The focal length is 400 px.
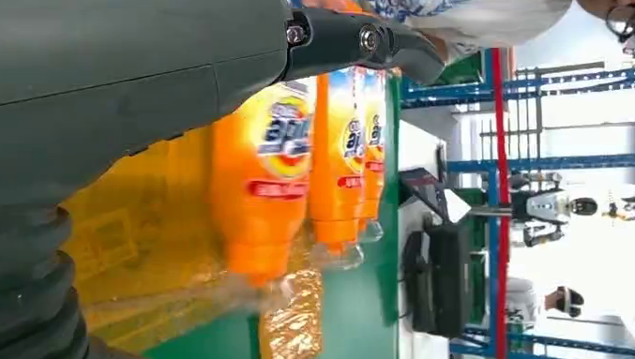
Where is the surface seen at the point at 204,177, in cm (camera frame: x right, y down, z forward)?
(-9.2, -0.2, 33.4)

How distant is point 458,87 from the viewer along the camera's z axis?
248.0cm

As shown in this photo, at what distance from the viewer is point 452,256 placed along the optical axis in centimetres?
91.9

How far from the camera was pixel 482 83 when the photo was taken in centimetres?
237.4

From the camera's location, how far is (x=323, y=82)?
0.39 m

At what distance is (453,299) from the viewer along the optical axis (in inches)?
35.63

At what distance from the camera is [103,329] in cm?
26.3

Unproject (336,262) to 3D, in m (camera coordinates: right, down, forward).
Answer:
(0.021, 0.093, 0.450)

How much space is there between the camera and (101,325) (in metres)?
0.26

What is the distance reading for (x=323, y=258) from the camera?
0.45 metres

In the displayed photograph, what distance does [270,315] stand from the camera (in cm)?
41.6
